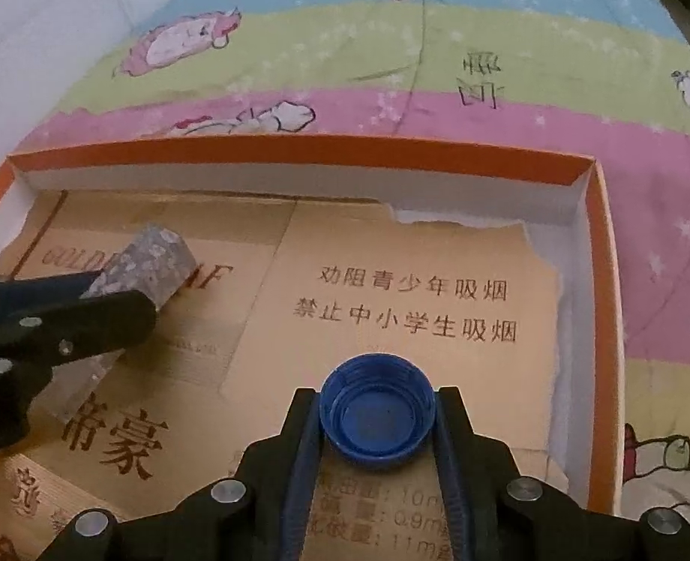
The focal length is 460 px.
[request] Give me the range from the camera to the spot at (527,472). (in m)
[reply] 0.11 m
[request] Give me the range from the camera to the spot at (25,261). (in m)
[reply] 0.20 m
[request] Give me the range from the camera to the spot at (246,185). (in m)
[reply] 0.19 m
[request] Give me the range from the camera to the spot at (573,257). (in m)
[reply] 0.14 m
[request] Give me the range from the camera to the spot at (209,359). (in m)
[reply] 0.15 m
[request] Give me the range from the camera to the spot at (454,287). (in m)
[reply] 0.15 m
